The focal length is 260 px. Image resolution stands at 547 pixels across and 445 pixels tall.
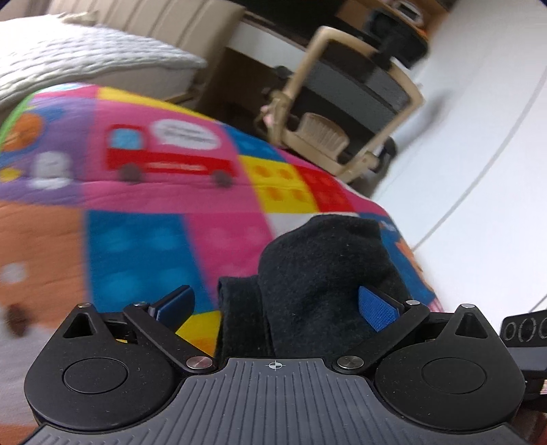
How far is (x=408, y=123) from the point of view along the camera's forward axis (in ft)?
3.285

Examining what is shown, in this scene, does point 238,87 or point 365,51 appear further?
point 238,87

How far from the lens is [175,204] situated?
226 mm

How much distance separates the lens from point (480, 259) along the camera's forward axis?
0.431 metres

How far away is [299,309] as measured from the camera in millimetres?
136

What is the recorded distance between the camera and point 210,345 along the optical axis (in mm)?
155

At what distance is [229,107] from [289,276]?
1.683 m

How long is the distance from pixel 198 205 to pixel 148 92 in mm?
728

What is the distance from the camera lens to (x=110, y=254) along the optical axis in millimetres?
154

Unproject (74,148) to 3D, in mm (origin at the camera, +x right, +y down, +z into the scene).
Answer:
(-184, -71, 179)

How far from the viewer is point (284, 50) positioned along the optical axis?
1.012 meters

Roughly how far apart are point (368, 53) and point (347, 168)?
45.9 cm

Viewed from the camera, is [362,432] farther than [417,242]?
No

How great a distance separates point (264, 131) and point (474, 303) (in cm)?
91.0

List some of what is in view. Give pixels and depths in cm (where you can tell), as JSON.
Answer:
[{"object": "beige office chair", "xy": [345, 103], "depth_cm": 89.3}, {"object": "white quilt", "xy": [79, 58]}, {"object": "colourful play mat", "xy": [144, 240], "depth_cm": 18.3}, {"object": "black fleece garment", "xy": [318, 284], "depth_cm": 13.8}, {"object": "white wall", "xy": [478, 137], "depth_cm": 55.1}]

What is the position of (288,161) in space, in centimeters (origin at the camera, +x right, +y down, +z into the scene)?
(2.1, -10.1, 39.9)

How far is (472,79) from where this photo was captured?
0.629 m

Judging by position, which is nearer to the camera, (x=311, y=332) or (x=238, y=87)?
(x=311, y=332)
